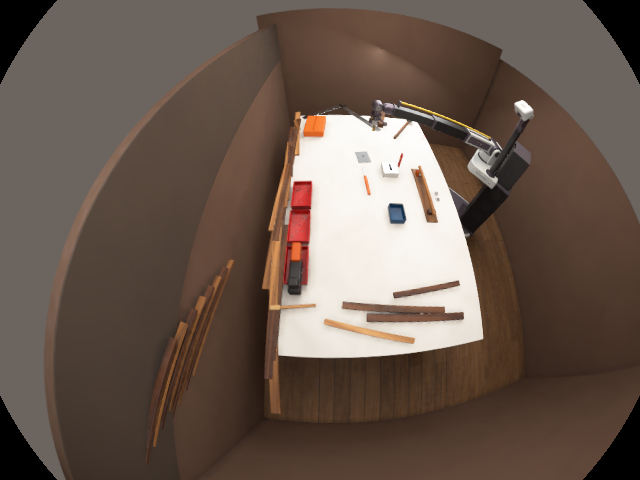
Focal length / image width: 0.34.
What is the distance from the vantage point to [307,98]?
7.686ft

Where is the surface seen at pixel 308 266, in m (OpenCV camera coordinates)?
(-0.065, 0.150, 1.207)

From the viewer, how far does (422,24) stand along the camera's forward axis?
1275 mm

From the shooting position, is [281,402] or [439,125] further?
[281,402]

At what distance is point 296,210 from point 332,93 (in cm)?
193.4

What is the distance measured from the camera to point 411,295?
109.0 cm

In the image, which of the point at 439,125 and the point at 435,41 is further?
the point at 435,41

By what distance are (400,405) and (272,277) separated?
1.566 meters

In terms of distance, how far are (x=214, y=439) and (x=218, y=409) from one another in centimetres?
17.6

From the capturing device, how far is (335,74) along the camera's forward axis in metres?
2.025

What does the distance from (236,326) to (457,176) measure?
313.3 cm

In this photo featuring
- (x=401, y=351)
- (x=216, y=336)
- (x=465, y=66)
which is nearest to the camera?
(x=216, y=336)

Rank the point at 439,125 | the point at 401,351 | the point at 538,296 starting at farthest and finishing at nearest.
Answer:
the point at 538,296
the point at 439,125
the point at 401,351

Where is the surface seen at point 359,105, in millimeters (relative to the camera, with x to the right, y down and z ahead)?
(520, -1770, 2409)

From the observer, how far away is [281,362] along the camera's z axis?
1.613m

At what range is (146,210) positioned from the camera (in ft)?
1.584

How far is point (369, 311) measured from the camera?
3.529 ft

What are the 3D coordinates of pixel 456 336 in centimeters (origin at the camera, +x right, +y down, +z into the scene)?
(77.9, 55.0, 96.5)

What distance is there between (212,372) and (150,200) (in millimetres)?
803

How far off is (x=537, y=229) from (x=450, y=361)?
165.3 cm

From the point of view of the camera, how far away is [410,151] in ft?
5.379

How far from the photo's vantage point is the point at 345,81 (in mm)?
2105

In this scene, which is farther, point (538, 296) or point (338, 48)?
point (338, 48)
